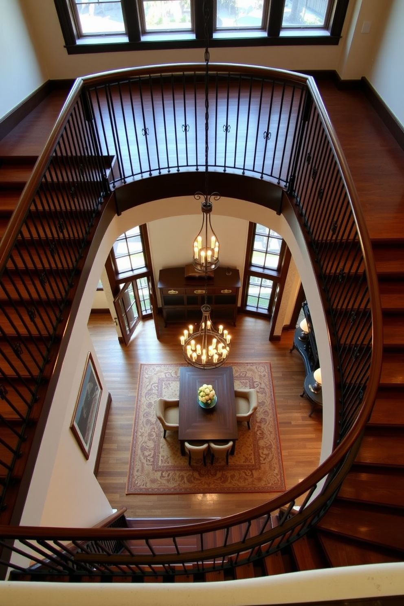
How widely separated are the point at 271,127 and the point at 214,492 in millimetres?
4999

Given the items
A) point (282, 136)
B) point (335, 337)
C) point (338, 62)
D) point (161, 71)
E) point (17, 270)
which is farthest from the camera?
point (338, 62)

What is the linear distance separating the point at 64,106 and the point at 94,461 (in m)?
4.58

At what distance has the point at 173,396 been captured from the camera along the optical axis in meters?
6.52

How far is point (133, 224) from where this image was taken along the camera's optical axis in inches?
165

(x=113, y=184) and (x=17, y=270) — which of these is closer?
(x=17, y=270)

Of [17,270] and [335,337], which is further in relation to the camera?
[335,337]

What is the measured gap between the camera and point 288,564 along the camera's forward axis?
2.32 meters

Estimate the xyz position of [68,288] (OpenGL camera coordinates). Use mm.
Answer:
(-1032, 115, -2822)

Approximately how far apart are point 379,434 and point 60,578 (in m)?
2.22

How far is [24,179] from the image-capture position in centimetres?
362

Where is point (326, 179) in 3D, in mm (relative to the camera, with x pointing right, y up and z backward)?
(945, 936, -2779)

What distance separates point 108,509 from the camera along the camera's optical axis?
473 centimetres

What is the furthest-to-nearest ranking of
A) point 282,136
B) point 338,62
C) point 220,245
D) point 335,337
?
1. point 220,245
2. point 338,62
3. point 282,136
4. point 335,337

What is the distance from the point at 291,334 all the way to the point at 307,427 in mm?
1999

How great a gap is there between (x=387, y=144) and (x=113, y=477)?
577 centimetres

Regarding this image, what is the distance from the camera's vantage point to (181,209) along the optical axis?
427 cm

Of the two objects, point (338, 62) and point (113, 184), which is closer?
point (113, 184)

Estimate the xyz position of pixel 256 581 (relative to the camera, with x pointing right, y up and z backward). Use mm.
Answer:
(182, -927, -1218)

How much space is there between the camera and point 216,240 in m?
3.24

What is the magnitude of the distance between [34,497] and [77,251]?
179 cm

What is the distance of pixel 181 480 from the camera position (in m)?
5.50

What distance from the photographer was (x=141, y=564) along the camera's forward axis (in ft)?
6.21
